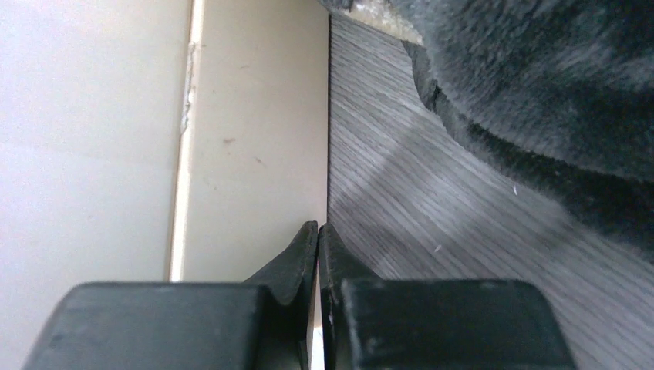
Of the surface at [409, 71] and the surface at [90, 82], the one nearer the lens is the surface at [90, 82].
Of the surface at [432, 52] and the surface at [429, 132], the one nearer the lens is the surface at [432, 52].
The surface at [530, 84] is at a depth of 70 millimeters.
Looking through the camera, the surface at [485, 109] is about 80 millimeters away.
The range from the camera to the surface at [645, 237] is 82 millimeters.
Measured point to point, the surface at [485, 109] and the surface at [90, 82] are 107 millimeters apart.
